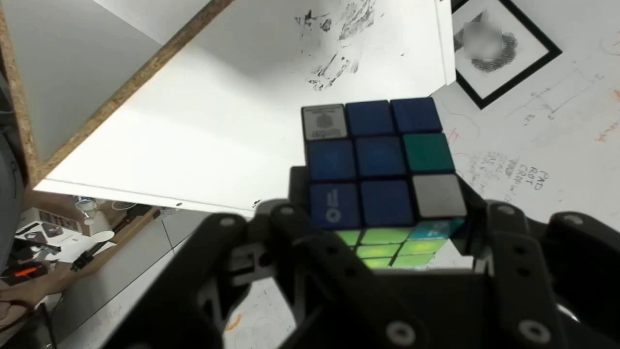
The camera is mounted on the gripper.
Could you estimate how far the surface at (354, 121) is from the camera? 15.7 centimetres
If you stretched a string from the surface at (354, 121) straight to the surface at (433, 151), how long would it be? 3.6 centimetres
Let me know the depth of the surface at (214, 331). 7.9 centimetres
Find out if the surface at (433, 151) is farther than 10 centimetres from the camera yes
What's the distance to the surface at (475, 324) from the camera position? 7.8 centimetres
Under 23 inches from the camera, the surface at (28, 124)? yes
